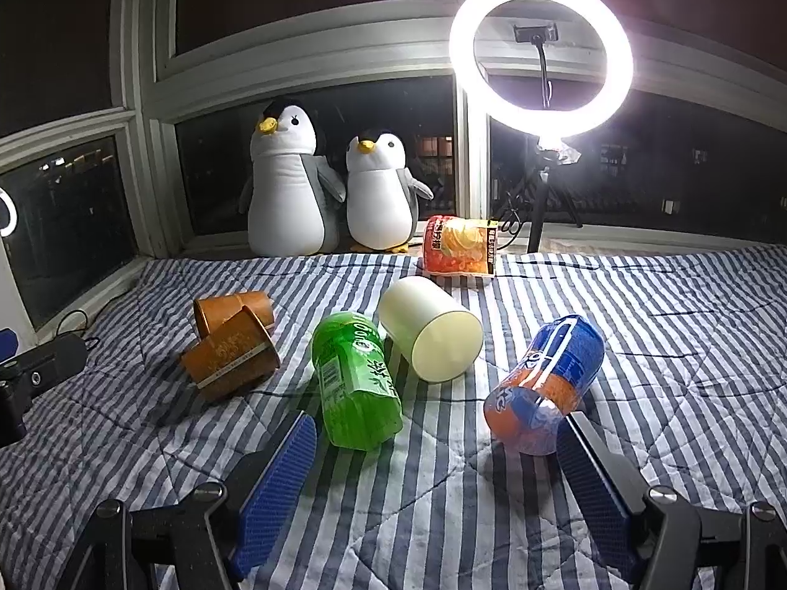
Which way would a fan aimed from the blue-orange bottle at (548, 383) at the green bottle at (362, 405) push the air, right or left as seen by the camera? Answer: left
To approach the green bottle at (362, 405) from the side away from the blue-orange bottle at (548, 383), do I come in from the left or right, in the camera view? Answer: left
